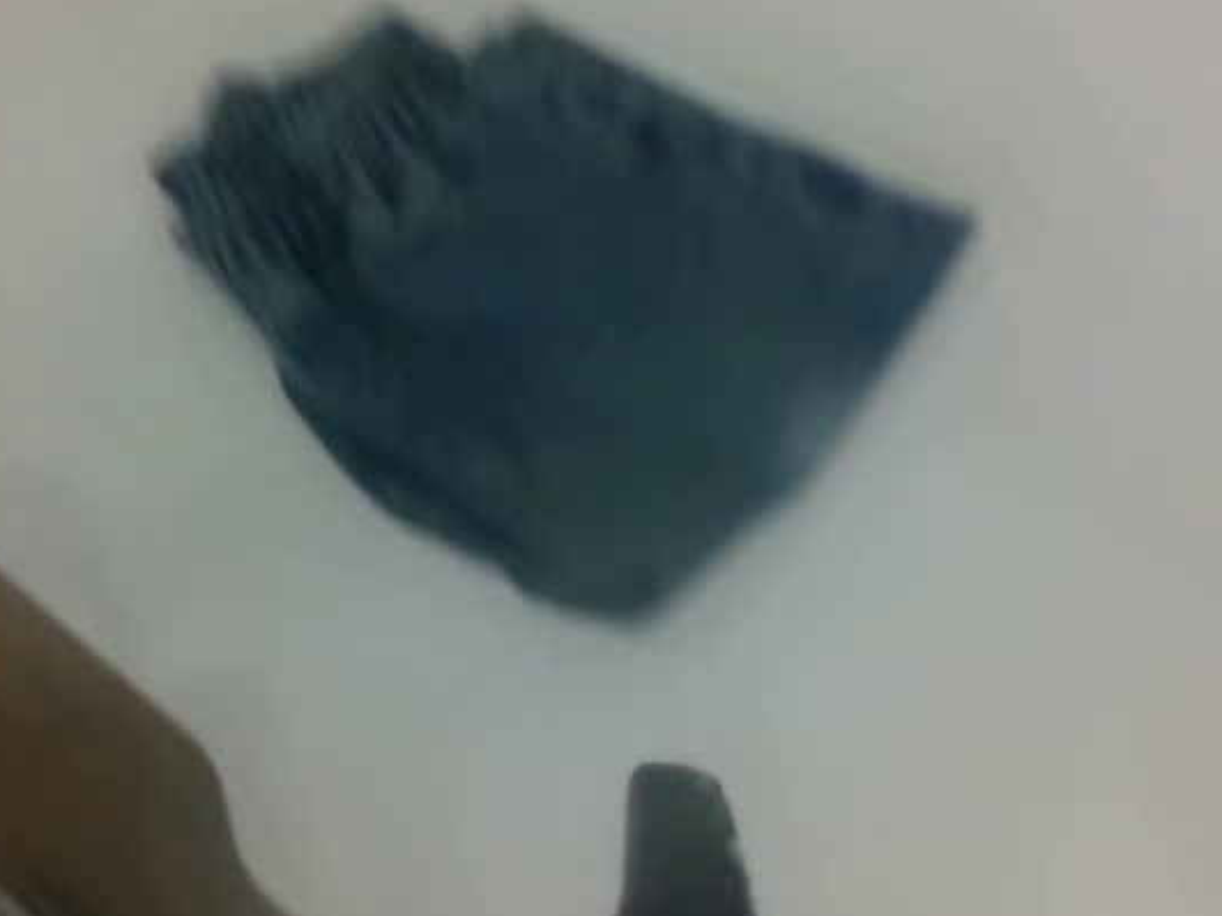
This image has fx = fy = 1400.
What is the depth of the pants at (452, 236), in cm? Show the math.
True size ≈ 30.0 cm
Opposite edges: (213, 100), (824, 449)
Size in pixels = √((824 − 213)² + (449 − 100)²) = 704 px
Distance = focal length × true size / size in pixels = 1400 × 30.0 / 704 = 59.7 cm
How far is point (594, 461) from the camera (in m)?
0.560
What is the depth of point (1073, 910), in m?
0.514
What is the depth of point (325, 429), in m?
0.571
